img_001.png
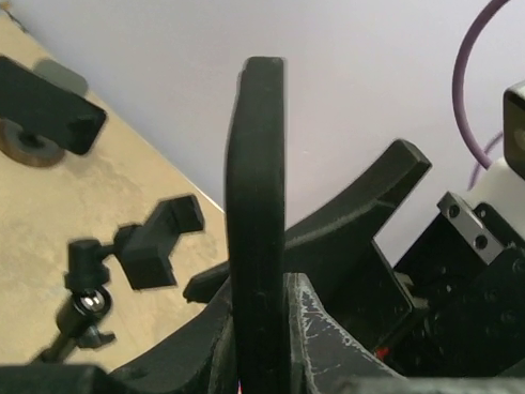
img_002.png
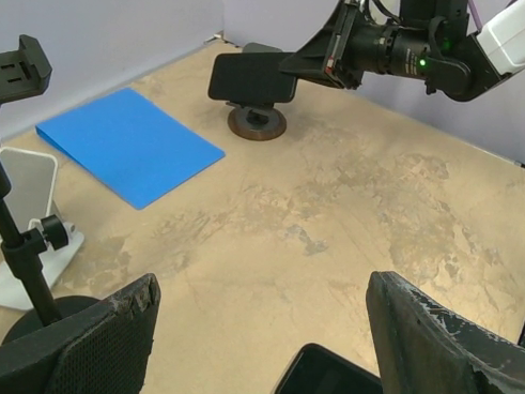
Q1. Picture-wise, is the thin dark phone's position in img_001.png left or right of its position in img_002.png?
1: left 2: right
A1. 1

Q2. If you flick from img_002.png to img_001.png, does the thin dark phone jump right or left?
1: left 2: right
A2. 1

